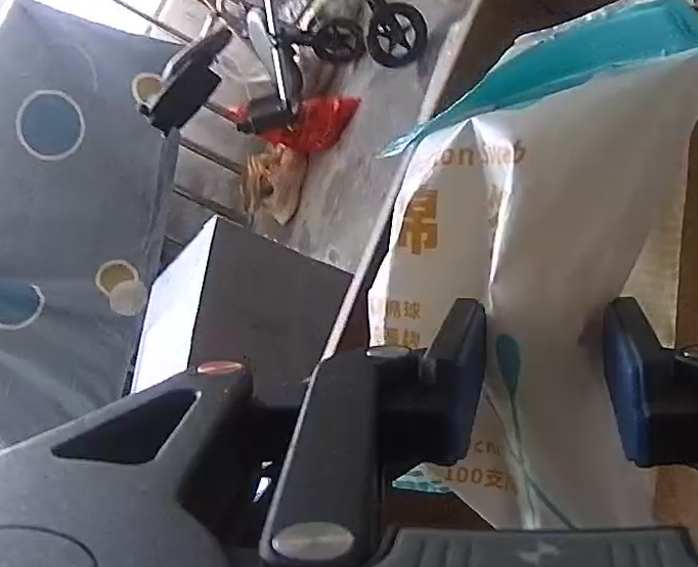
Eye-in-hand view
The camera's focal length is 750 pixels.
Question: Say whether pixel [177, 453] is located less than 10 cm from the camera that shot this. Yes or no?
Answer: Yes

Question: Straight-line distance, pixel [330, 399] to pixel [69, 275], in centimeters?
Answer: 248.3 cm

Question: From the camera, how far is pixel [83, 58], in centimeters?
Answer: 238.7 cm

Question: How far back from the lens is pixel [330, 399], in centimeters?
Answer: 8.8 cm

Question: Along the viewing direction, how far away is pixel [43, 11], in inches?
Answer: 91.4 in

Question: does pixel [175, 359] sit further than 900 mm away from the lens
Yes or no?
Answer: Yes

